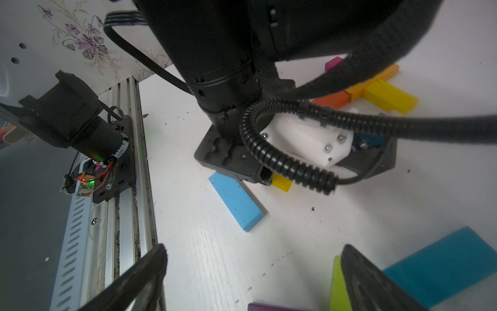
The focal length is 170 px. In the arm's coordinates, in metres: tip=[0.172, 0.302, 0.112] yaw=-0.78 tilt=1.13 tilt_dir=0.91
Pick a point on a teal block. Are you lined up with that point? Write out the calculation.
Teal block: pixel (440, 266)
Going straight down, the gripper lands at: (275, 273)
Offset right in the picture ≈ 0.136 m
Offset up in the picture ≈ 0.002 m
Picture right, in the arm's axes = (cos(yaw), sin(yaw)) = (cos(-0.78), sin(-0.78)) = (0.711, -0.703)
Picture up, in the arm's axes = (-sin(yaw), cos(yaw)) = (0.703, 0.711)
Move = offset right · picture right + offset up · picture up = 0.136 · (0.711, -0.703) + 0.002 · (0.703, 0.711) = (0.098, -0.094) m
Target = tip + move = (0.172, 0.302) + (0.098, -0.094) = (0.270, 0.208) m
Distance to move = √(0.098² + (-0.094)²) = 0.136 m
Lined up (within 0.02 m)? 0.136 ≥ 0.02, so no
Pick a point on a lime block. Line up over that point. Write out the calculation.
Lime block: pixel (338, 288)
Going straight down, the gripper lands at: (275, 273)
Offset right in the picture ≈ 0.054 m
Offset up in the picture ≈ -0.012 m
Picture right, in the arm's axes = (cos(yaw), sin(yaw)) = (cos(-0.78), sin(-0.78)) = (0.711, -0.703)
Picture up, in the arm's axes = (-sin(yaw), cos(yaw)) = (0.703, 0.711)
Move = offset right · picture right + offset up · picture up = 0.054 · (0.711, -0.703) + (-0.012) · (0.703, 0.711) = (0.030, -0.046) m
Target = tip + move = (0.172, 0.302) + (0.030, -0.046) = (0.202, 0.256) m
Distance to move = √(0.030² + (-0.046)²) = 0.055 m
Lined up already (within 0.02 m)? 0.055 ≥ 0.02, so no
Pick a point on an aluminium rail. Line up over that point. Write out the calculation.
Aluminium rail: pixel (142, 174)
Going straight down, the gripper lands at: (275, 273)
Offset right in the picture ≈ -0.219 m
Offset up in the picture ≈ 0.136 m
Picture right, in the arm's axes = (cos(yaw), sin(yaw)) = (cos(-0.78), sin(-0.78)) = (0.711, -0.703)
Picture up, in the arm's axes = (-sin(yaw), cos(yaw)) = (0.703, 0.711)
Move = offset right · picture right + offset up · picture up = -0.219 · (0.711, -0.703) + 0.136 · (0.703, 0.711) = (-0.060, 0.251) m
Target = tip + move = (0.172, 0.302) + (-0.060, 0.251) = (0.112, 0.553) m
Distance to move = √((-0.060)² + 0.251²) = 0.258 m
Lined up already (within 0.02 m)? 0.258 ≥ 0.02, so no
